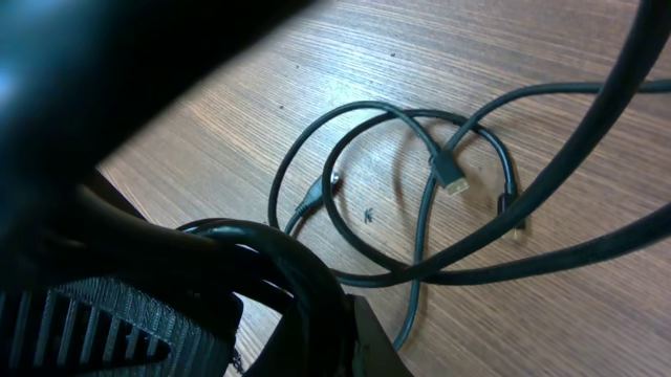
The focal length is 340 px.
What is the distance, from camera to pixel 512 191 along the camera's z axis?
209 millimetres

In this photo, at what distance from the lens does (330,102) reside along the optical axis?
28.8 centimetres

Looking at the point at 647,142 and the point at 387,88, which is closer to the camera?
the point at 647,142

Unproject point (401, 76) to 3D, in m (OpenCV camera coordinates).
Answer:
(0.053, -0.085, 0.260)

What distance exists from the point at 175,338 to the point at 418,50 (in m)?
0.246

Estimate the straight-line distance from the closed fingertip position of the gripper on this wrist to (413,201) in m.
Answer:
0.160

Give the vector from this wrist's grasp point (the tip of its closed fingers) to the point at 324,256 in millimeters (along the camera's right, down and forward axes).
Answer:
(-6, 20, 175)

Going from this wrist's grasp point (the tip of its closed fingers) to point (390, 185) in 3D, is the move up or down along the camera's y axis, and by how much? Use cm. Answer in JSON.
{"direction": "up", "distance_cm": 3.6}

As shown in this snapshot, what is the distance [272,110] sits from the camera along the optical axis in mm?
318

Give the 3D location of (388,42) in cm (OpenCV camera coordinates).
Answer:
(4.5, -11.5, 26.9)

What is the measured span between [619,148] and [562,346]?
11.6 centimetres

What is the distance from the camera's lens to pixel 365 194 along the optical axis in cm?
26.0

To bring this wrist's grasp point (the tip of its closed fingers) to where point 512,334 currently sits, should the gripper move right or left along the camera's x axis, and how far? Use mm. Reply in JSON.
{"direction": "right", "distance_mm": 108}

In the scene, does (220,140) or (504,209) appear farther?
(220,140)

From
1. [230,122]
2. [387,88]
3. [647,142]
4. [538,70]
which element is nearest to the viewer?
[647,142]

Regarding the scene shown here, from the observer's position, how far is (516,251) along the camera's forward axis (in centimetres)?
20.6

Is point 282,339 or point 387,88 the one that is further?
point 387,88

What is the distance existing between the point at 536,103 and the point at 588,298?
4.67 inches

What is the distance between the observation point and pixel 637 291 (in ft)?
0.581

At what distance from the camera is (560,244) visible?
196 mm

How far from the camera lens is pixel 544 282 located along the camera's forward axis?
0.197 metres

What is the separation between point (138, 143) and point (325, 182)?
27.9 cm

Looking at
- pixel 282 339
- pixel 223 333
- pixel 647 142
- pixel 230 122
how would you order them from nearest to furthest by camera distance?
1. pixel 282 339
2. pixel 223 333
3. pixel 647 142
4. pixel 230 122

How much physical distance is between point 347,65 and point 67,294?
25.4cm

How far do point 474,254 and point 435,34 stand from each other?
16.2cm

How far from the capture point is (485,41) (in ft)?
0.763

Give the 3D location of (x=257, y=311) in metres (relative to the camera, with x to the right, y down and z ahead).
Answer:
(-0.065, 0.108, 0.294)
